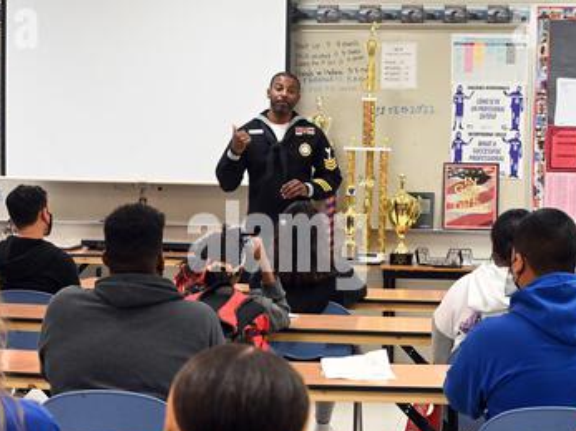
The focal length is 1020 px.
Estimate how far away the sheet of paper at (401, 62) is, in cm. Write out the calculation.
Edges: (398, 41), (398, 89)
Real span ≈ 29.0 cm
Span in pixels = 89 − 41 = 48 px
Depth = focal length × real span ÷ span in pixels = 1020 × 29.0 ÷ 48 = 616.2 cm
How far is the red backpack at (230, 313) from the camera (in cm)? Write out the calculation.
Edges: (210, 289), (268, 347)
Real span ≈ 27.4 cm
Span in pixels = √((268 − 210)² + (347 − 289)²) = 82 px
Depth = focal length × real span ÷ span in pixels = 1020 × 27.4 ÷ 82 = 340.8 cm
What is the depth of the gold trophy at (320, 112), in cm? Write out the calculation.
Edges: (315, 99), (329, 130)
Real span ≈ 20.3 cm
Span in pixels = √((329 − 315)² + (130 − 99)²) = 34 px
Depth = focal length × real span ÷ span in pixels = 1020 × 20.3 ÷ 34 = 609.0 cm
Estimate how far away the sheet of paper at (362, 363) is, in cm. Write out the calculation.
Edges: (322, 374), (390, 364)
Real span ≈ 21.1 cm
Span in pixels = √((390 − 322)² + (374 − 364)²) = 69 px
Depth = focal length × real span ÷ span in pixels = 1020 × 21.1 ÷ 69 = 311.9 cm
